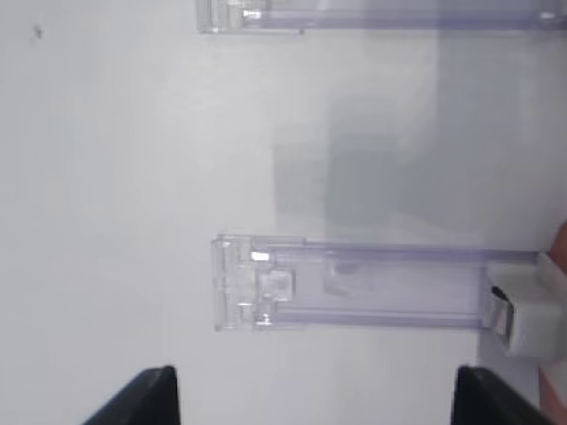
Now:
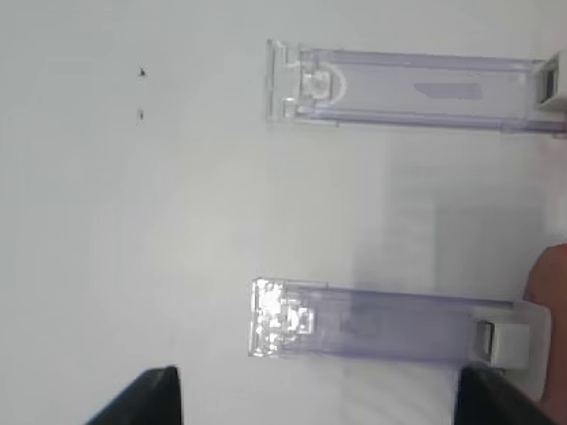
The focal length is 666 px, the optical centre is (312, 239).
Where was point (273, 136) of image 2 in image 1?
[218, 56]
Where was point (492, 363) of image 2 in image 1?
[511, 350]
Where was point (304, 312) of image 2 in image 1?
[279, 276]
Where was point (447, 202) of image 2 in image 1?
[453, 131]
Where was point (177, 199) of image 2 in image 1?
[105, 146]
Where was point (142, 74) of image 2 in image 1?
out of view
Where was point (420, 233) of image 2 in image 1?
[418, 173]
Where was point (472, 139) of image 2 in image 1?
[486, 44]
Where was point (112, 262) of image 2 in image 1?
[36, 227]
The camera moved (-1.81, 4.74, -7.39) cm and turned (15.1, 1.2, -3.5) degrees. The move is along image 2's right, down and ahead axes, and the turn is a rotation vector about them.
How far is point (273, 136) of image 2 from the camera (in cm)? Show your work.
Match in image 1: (218, 56)
Lens distortion: small
Corrected for the turn = (218, 56) rotated by (-15.1, -1.2, 3.5) degrees = (213, 230)
Shift in y = 230 - 136 = 94 px
Pixels from centre = 230 - 239 = -9 px
Depth = (focal length * move down - pixels from centre * move ahead) / shift = (666 * 4.74 - (-9) * (-7.39)) / 94 = (3156.84 - 66.51) / 94 = 3090.33 / 94 = 32.9 cm
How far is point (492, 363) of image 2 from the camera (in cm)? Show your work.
Match in image 1: (511, 350)
Lens distortion: small
Corrected for the turn = (511, 350) rotated by (-15.1, -1.2, 3.5) degrees = (499, 555)
Shift in y = 555 - 363 = 192 px
Pixels from centre = 555 - 239 = 316 px
Depth = (focal length * move down - pixels from centre * move ahead) / shift = (666 * 4.74 - 316 * (-7.39)) / 192 = (3156.84 - (-2335.24)) / 192 = 5492.08 / 192 = 28.6 cm
